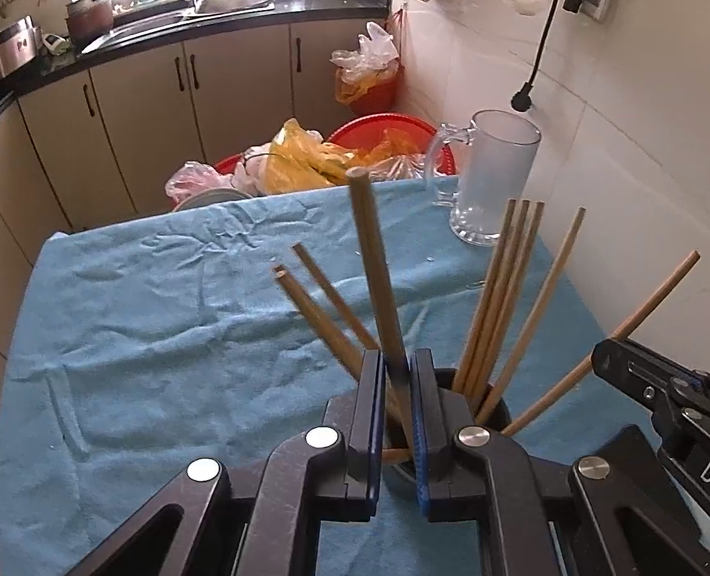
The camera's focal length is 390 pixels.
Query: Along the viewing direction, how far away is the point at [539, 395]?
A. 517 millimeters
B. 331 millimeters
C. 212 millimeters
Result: B
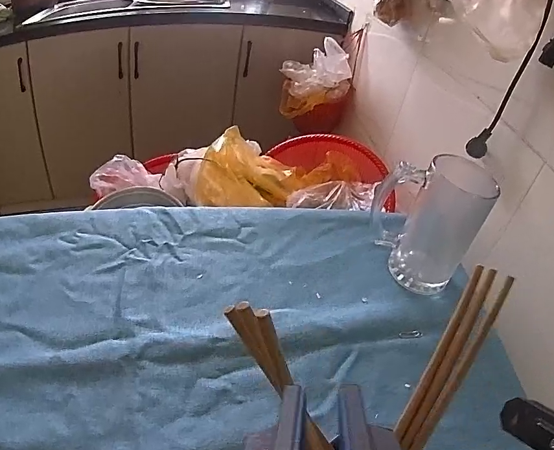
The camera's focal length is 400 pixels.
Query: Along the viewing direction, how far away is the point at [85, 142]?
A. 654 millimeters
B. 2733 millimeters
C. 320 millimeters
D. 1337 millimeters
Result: D
